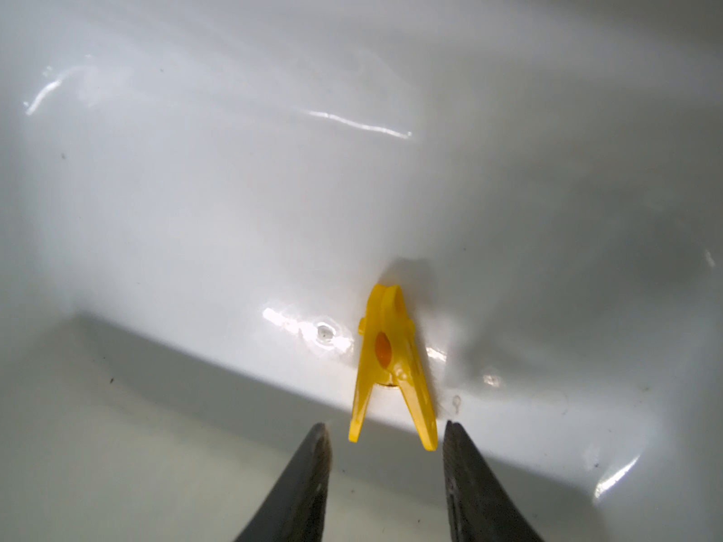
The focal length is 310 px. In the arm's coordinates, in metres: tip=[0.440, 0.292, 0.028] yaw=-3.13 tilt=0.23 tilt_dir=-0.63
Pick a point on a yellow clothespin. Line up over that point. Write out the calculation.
Yellow clothespin: pixel (390, 366)
Where the gripper would land: (391, 395)
Offset right in the image: about 0.001 m
Offset up in the image: about 0.021 m
Image right, in the arm's axes = (cos(yaw), sin(yaw)) = (cos(-3.13), sin(-3.13)) = (-1.000, -0.012)
Image up, in the arm's axes = (-sin(yaw), cos(yaw)) = (0.012, -1.000)
Move = offset right * image right + offset up * image up = 0.001 * (-1.000, -0.012) + 0.021 * (0.012, -1.000) = (-0.001, -0.021) m
Target = tip + move = (0.440, 0.292) + (-0.001, -0.021) = (0.439, 0.271) m
Length of the move = sqrt((-0.001)^2 + (-0.021)^2) = 0.021 m
Lined up to begin with (within 0.02 m)? 0.021 >= 0.02, so no
